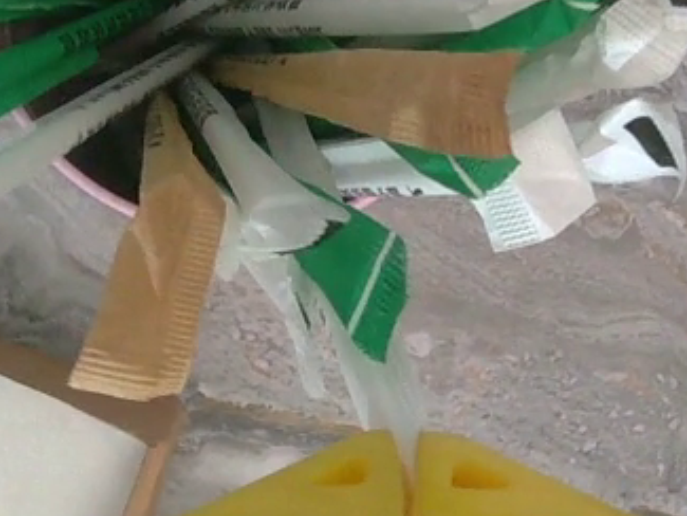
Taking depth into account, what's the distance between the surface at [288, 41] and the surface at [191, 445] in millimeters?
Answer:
224
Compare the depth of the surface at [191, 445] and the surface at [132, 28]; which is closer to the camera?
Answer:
surface at [132, 28]
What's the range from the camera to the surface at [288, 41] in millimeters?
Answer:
131
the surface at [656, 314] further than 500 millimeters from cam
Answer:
nope
